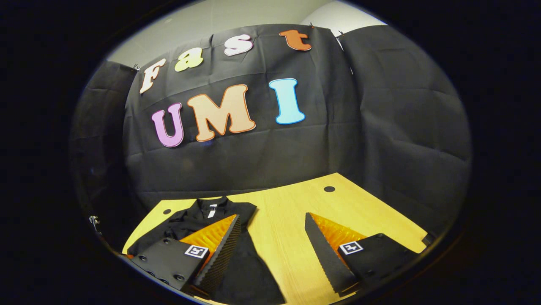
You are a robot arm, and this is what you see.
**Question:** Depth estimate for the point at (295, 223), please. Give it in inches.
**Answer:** 16.2in

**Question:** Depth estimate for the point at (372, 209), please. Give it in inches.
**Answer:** 14.5in

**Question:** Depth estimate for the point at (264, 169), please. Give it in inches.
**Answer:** 30.4in

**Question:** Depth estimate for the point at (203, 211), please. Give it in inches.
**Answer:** 20.4in

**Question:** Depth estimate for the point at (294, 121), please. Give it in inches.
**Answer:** 27.3in

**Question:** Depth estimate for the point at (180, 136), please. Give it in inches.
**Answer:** 27.9in

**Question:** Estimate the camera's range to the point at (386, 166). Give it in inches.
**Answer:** 24.8in

